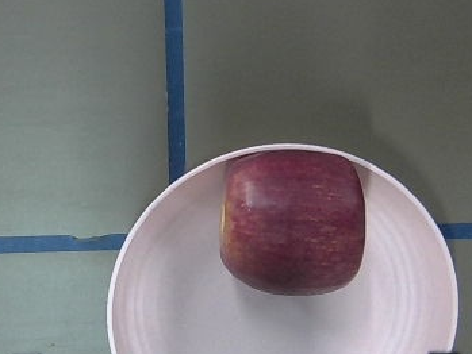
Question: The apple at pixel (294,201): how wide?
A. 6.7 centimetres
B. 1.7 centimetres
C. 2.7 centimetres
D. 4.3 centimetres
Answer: A

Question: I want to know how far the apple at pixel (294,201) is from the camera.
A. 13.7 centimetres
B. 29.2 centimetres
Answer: B

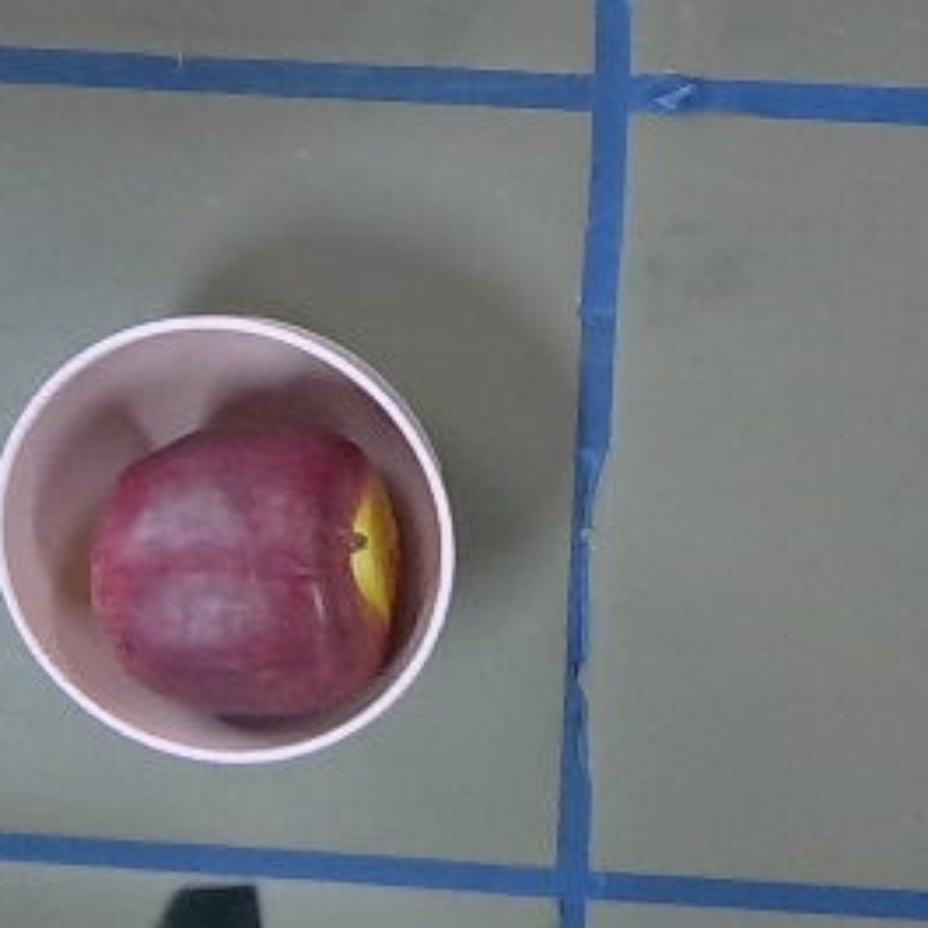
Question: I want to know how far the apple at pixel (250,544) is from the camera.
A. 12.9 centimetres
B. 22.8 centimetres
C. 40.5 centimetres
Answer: C

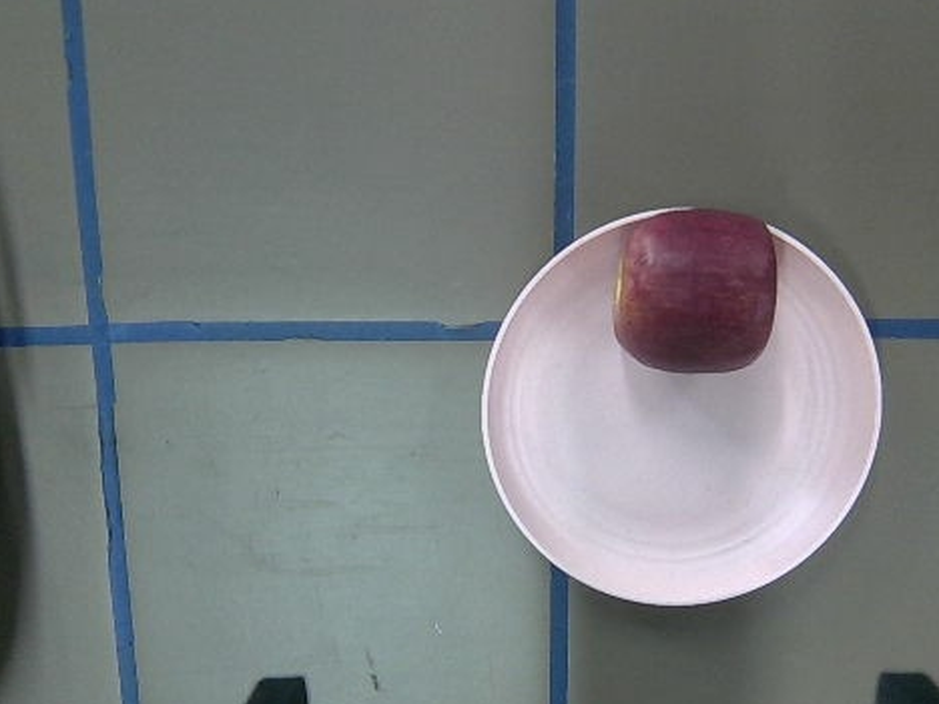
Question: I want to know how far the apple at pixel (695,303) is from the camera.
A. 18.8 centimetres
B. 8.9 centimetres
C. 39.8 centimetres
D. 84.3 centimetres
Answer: C

